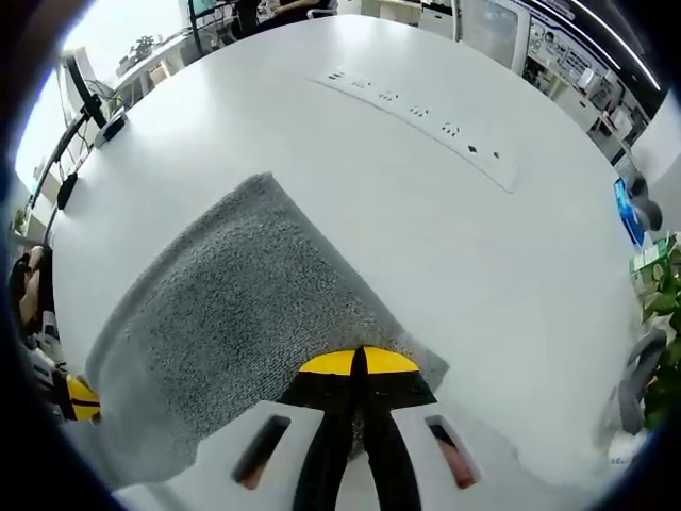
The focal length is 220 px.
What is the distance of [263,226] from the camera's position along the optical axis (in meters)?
0.133

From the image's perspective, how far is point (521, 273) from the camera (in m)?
0.149

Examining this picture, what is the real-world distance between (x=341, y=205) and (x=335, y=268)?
0.054 metres

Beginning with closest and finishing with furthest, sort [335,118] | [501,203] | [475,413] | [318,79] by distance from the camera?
[475,413] < [501,203] < [335,118] < [318,79]

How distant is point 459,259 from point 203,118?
12.90 inches

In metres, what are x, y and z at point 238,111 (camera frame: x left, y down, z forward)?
(0.137, -0.168, 0.210)

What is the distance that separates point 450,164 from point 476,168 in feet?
0.098

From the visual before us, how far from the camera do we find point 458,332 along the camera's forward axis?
131 millimetres

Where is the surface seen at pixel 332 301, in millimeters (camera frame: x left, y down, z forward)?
(11, 28, 121)

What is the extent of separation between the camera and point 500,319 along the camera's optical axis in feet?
0.441

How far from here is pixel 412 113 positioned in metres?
0.214

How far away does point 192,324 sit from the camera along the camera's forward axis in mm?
110

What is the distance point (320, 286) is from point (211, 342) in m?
0.077

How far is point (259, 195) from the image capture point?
0.141 m

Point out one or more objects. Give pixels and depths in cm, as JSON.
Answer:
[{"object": "white table", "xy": [447, 213], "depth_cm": 16.5}]

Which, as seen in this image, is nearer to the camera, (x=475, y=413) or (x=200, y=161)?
(x=475, y=413)

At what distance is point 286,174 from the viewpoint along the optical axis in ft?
0.564
